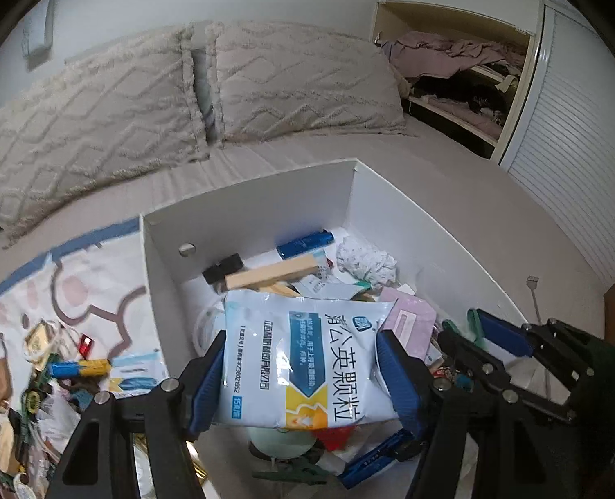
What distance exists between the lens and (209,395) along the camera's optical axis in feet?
0.240

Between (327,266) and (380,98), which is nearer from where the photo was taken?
(327,266)

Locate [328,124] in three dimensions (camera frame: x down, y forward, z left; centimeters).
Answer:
(-37.7, 68.9, -6.4)

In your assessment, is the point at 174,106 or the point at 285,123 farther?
the point at 285,123

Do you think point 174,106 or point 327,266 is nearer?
point 327,266

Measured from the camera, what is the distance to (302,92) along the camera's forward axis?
597 mm

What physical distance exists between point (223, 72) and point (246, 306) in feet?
2.065

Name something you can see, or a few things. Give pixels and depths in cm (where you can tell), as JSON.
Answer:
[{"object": "patterned cloth", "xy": [81, 292]}, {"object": "blue lighter", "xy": [305, 244], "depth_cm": 33.7}, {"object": "wooden block", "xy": [271, 274], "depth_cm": 26.0}, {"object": "white box", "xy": [265, 194], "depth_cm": 27.3}]

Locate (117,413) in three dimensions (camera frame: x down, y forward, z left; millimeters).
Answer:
(54, 53, 65)

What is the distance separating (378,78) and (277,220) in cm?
75.6

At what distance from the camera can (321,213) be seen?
1.102ft

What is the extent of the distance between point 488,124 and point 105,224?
128.4 cm

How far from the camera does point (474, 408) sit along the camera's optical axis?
58 mm

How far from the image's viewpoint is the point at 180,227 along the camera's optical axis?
0.240 metres

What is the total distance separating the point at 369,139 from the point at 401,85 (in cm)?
48.8

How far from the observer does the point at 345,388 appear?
92 millimetres

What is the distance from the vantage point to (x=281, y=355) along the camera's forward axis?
9.8 centimetres

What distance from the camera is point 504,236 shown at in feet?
1.471
